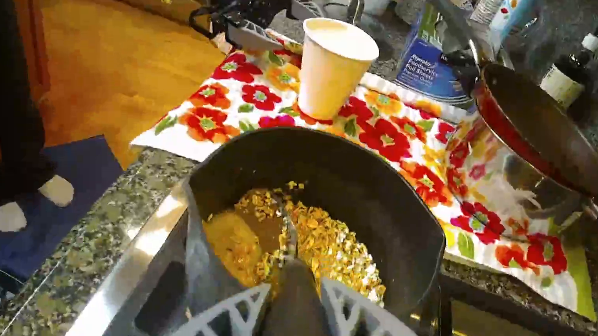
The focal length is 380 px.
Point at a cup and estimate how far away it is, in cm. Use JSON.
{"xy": [344, 57], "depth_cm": 42.3}
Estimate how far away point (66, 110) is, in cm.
164.2
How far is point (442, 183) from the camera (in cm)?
48.8
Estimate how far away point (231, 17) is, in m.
0.493
